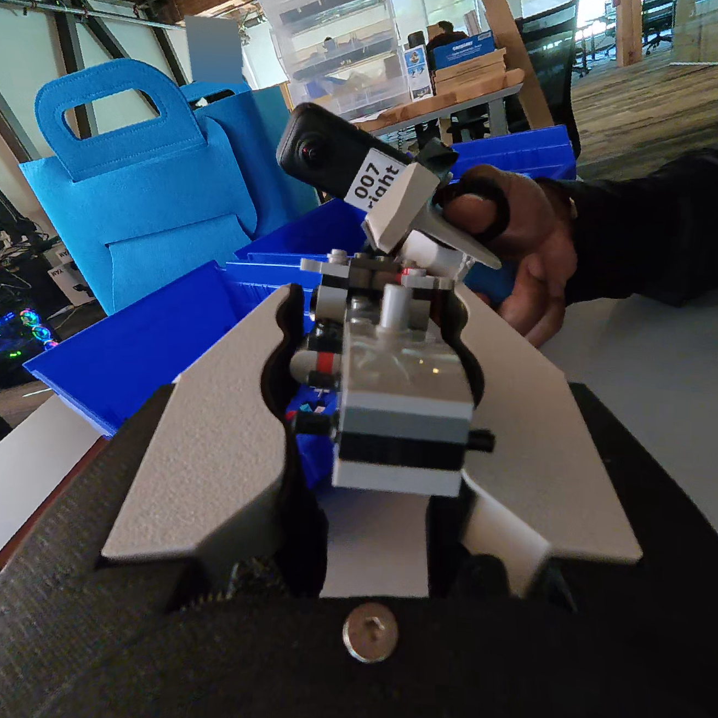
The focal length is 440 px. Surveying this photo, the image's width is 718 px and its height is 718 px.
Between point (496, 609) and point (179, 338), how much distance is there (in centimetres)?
49.7

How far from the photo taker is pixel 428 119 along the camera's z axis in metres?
1.46

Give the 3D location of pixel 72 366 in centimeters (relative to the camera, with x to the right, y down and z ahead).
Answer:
(-27.3, 0.5, 43.0)

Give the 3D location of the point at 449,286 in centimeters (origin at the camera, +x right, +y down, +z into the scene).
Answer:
(2.6, -2.1, 12.3)

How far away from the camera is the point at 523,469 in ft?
0.24

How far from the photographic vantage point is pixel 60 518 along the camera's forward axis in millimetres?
70

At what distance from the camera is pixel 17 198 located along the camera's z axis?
13.781ft

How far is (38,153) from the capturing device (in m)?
4.46

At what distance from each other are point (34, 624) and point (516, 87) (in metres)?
1.71

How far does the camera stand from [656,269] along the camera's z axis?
1.070ft

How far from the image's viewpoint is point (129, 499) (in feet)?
0.23

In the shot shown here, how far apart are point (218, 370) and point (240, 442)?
0.02 meters

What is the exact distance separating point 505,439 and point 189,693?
58mm

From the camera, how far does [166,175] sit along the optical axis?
20.80 inches

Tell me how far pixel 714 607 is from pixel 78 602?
3.20 inches

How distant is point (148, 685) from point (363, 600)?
24 millimetres

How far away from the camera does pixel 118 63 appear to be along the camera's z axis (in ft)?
1.48

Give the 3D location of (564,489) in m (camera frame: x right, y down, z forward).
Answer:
(0.033, 0.021, 0.071)
